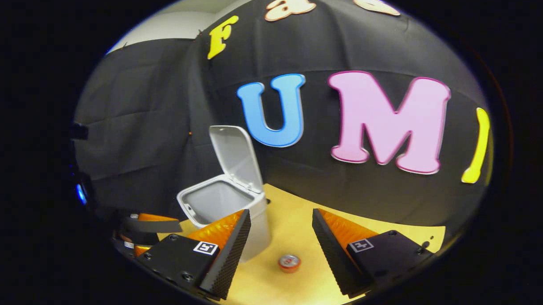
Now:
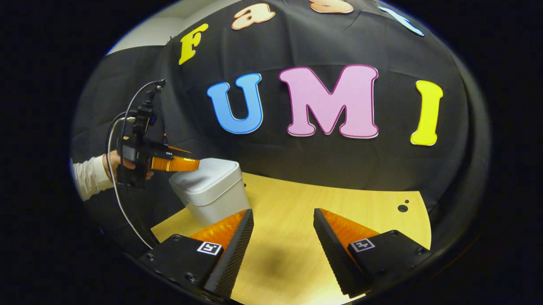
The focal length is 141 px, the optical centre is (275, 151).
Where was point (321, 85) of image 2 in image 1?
[385, 99]
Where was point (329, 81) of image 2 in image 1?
[395, 95]
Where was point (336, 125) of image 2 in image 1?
[395, 155]
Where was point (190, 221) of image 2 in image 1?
hidden
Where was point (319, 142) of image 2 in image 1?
[368, 171]
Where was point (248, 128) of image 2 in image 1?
[282, 142]
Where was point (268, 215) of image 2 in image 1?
[288, 246]
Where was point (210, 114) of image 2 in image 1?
[239, 119]
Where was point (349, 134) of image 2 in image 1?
[406, 168]
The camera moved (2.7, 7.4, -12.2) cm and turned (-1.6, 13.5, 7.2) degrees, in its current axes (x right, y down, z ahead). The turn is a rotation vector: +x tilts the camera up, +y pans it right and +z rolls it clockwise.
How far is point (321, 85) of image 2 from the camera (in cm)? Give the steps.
In image 1: (385, 99)
Lens distortion: too large to triangulate
Depth by eye ≈ 42.7 cm
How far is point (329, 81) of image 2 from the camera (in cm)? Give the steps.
In image 1: (395, 95)
Lens distortion: too large to triangulate
Depth by eye ≈ 40.9 cm
